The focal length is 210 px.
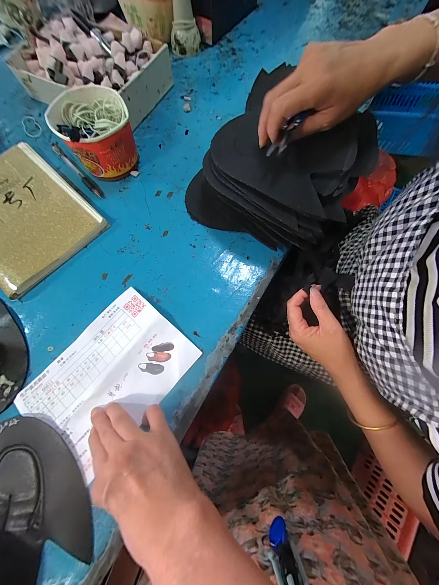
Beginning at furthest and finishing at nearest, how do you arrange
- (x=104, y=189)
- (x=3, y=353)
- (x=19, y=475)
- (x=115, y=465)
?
(x=104, y=189) > (x=3, y=353) > (x=19, y=475) > (x=115, y=465)

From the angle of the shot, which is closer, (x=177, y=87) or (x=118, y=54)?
(x=118, y=54)

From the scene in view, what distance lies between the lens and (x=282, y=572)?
0.202 meters

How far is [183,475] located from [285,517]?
196 mm

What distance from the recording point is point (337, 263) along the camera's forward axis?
385 mm

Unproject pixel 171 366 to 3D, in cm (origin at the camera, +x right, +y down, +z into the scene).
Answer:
(-6.6, 10.1, 29.2)

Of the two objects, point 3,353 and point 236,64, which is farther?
point 236,64

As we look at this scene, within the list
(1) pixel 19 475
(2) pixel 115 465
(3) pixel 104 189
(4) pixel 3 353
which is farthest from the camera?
(3) pixel 104 189

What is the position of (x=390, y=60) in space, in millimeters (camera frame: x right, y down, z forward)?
(174, -237, 217)

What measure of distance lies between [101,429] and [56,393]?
9.4cm

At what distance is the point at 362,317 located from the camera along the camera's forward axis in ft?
0.792

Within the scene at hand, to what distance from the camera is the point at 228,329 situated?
30.7 cm

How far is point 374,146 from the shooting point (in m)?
0.288

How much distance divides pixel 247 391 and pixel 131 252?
1057mm

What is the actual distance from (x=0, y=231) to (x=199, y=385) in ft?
1.288

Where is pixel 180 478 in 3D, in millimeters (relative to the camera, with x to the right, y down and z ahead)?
(-36, 172, 196)

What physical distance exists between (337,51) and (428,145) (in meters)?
1.116

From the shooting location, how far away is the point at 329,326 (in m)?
0.274

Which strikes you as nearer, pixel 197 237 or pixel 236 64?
pixel 197 237

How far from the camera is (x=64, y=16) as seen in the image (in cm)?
43.7

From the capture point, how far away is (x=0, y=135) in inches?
16.94

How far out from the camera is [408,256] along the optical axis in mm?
191

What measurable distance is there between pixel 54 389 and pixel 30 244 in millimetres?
223
